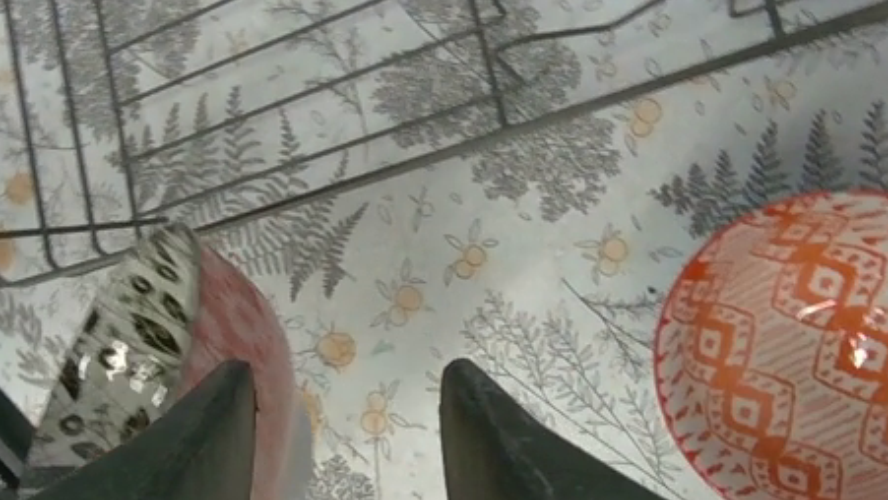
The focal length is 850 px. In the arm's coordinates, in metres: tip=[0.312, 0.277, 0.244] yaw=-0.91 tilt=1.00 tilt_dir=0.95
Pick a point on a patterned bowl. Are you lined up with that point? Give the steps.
Patterned bowl: at (861, 339)
Going straight down, the gripper lands at: (575, 341)
Gap right in the image ≈ 0.107 m
Gap up in the image ≈ 0.001 m
Image right, in the arm's axes = (cos(yaw), sin(yaw)) = (cos(-0.91), sin(-0.91)) = (0.614, -0.790)
Image up, in the arm's axes = (-sin(yaw), cos(yaw)) = (0.790, 0.614)
Move = gap right × image right + gap up × image up = 0.107 × (0.614, -0.790) + 0.001 × (0.790, 0.614) = (0.066, -0.084) m
Goal = tip + move = (0.312, 0.277) + (0.066, -0.084) = (0.378, 0.193) m
Distance to move = √(0.066² + (-0.084)²) = 0.107 m
Lined up (within 0.02 m)? 0.107 ≥ 0.02, so no
